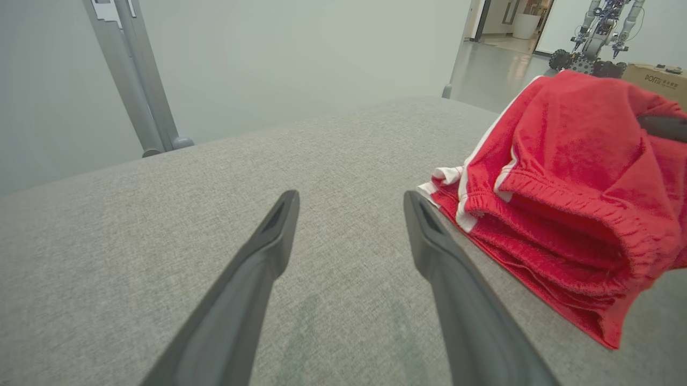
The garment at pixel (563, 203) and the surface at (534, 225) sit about 2.3 centimeters from each other.
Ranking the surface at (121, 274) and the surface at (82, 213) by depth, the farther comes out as the surface at (82, 213).
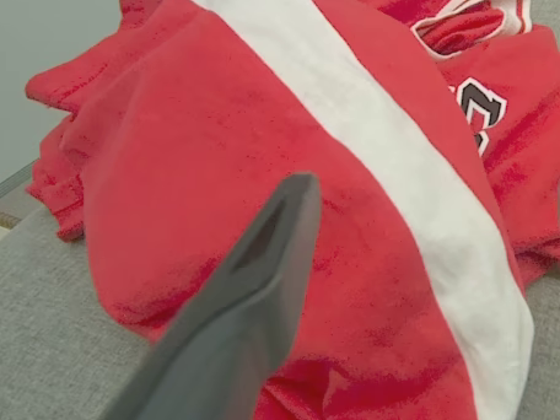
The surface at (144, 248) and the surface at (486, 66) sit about 14.7 centimeters from each other.
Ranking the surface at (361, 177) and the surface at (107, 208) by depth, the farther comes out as the surface at (107, 208).
